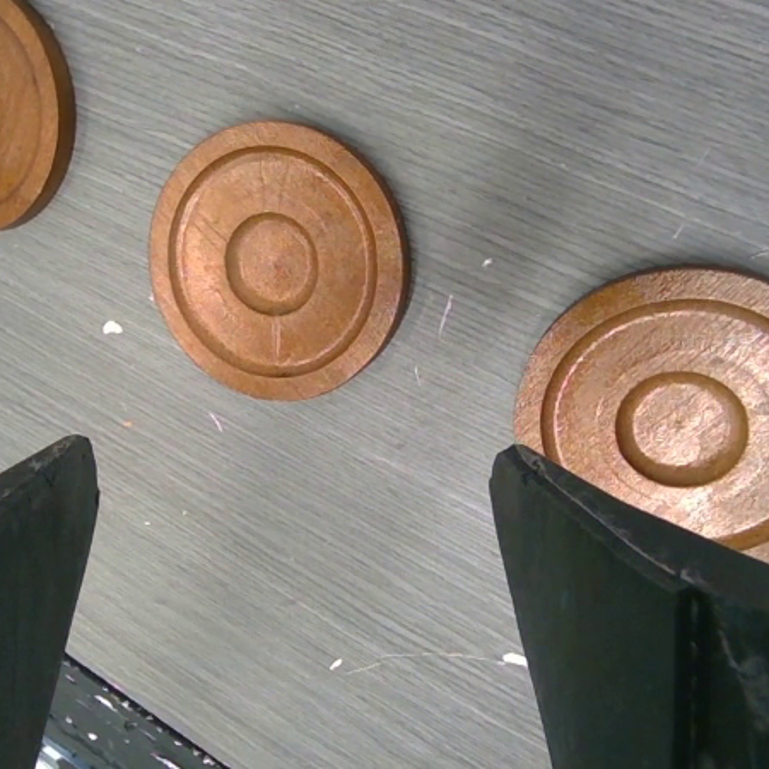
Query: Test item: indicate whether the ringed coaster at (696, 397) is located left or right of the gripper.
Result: right
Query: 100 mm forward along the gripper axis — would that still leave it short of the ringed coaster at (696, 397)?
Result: no
